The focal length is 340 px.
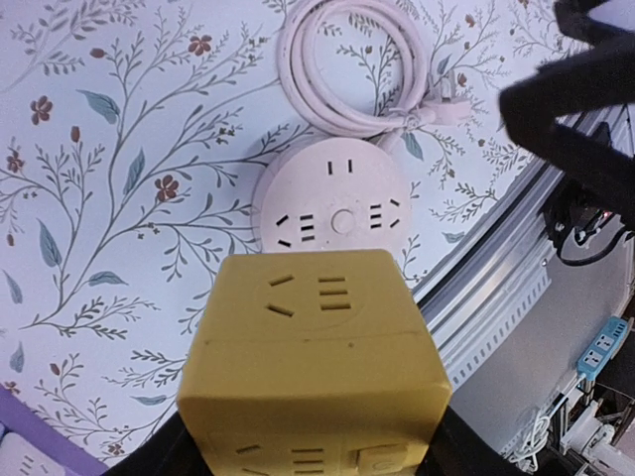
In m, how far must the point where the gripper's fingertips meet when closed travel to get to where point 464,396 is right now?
0.356

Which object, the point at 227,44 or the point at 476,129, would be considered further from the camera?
the point at 476,129

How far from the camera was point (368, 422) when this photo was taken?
2.47 inches

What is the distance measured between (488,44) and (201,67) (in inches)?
9.38

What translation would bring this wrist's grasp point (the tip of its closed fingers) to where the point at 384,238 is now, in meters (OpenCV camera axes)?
(0.045, -0.049, 0.124)

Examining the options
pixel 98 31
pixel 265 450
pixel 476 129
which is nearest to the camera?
pixel 265 450

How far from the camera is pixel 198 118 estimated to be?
184 mm

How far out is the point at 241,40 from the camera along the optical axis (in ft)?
0.585

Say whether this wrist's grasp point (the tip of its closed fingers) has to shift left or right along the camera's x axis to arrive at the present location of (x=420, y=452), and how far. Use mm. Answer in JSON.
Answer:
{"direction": "right", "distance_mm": 26}

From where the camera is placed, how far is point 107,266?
18.6 centimetres

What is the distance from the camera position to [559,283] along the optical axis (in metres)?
0.375

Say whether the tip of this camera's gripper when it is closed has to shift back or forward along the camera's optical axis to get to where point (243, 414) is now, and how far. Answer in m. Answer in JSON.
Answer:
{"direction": "back", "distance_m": 0.032}

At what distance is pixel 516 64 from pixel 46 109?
1.238ft

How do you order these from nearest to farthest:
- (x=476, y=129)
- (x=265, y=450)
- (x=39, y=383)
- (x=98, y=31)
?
(x=265, y=450) → (x=98, y=31) → (x=39, y=383) → (x=476, y=129)

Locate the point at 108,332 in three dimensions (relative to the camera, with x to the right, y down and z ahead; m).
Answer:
(-0.141, 0.068, 0.196)

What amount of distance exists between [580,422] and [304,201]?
994mm

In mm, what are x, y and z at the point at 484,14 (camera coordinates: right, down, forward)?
(150, -193, 230)

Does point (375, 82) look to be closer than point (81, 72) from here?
No

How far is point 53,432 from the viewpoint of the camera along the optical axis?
0.189 metres

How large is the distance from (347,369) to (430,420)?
0.024 metres

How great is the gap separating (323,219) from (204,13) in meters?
0.146

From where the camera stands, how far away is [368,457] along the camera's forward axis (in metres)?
0.067

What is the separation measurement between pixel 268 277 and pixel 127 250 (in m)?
0.139

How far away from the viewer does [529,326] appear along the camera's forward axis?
371 millimetres

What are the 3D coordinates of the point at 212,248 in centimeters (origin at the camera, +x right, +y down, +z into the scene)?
(-6.4, 1.0, 20.8)

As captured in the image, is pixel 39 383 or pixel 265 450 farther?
pixel 39 383

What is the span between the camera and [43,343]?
0.179 metres
